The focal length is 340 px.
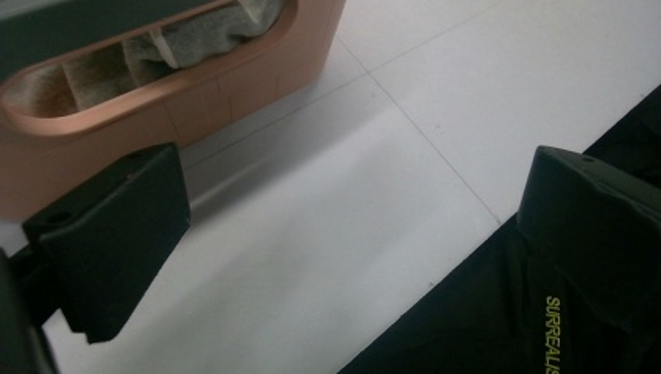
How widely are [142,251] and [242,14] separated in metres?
0.074

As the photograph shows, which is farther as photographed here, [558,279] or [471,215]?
[558,279]

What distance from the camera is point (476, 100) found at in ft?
0.635

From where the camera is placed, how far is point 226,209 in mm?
148

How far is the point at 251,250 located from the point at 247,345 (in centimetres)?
3.7

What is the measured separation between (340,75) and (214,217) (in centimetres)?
10.1

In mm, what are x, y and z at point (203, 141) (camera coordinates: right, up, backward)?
(-59, 21, -159)

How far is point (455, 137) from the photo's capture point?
181 millimetres

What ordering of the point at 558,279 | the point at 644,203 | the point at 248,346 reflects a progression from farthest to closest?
the point at 558,279 > the point at 248,346 > the point at 644,203

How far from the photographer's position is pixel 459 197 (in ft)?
0.551

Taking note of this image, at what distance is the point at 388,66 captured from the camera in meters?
0.194

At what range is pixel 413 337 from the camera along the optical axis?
228mm

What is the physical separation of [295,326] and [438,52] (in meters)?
0.173

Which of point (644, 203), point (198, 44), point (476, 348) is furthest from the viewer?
point (476, 348)

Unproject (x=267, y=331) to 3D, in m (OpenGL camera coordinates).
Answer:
(-0.024, -0.057, -0.133)

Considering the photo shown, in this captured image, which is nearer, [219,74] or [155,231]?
[155,231]

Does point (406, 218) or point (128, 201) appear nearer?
point (128, 201)

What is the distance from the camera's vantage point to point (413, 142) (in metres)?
0.176

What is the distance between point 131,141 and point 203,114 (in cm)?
2.9

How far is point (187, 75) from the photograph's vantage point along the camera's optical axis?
10.9 centimetres

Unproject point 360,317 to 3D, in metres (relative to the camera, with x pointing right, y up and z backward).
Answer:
(0.013, -0.054, -0.140)

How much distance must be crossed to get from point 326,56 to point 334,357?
0.140 m

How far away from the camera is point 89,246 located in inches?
2.25
